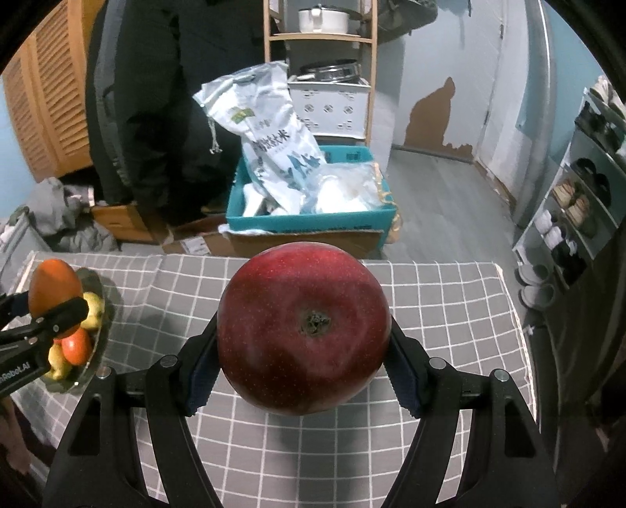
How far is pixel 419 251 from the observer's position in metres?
0.868

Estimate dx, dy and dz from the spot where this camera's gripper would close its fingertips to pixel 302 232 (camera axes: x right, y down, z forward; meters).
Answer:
(-0.002, -0.078, 0.363)

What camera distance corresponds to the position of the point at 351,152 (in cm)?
63.4

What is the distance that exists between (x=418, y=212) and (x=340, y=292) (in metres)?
1.101

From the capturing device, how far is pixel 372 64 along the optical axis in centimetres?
48.2

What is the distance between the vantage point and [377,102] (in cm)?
82.5

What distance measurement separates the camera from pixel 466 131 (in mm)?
1229

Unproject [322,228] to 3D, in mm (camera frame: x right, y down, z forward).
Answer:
(40, -50, 492)

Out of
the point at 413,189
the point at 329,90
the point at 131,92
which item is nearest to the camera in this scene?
the point at 131,92

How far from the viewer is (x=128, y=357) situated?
246 millimetres

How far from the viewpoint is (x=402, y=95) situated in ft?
3.778

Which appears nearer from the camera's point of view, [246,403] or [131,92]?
[246,403]

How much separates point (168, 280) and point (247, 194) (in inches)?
11.93

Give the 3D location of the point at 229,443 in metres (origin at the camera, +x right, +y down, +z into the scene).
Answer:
(-0.086, 0.224, 0.209)

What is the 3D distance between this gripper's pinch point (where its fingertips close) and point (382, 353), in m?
0.059

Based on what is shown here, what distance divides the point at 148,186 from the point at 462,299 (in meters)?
0.710

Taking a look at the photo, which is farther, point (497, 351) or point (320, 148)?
point (320, 148)

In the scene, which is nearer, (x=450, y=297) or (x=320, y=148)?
(x=450, y=297)

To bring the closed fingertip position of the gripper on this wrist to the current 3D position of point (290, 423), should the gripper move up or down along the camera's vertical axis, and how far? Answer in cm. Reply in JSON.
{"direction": "down", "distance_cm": 16.3}

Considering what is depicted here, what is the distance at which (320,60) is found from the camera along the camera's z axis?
0.687 metres

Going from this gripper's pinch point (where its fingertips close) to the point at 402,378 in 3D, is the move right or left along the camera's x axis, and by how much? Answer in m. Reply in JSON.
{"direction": "right", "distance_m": 0.034}

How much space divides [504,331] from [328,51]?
3.205 feet

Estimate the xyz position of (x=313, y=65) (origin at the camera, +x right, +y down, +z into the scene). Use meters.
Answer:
(0.037, -0.618, 0.621)

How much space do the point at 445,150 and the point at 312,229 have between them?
1.489 meters

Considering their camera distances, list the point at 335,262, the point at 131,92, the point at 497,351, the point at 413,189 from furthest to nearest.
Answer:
the point at 413,189 > the point at 131,92 > the point at 497,351 > the point at 335,262

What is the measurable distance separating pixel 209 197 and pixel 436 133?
1.456 meters

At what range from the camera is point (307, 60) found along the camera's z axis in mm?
687
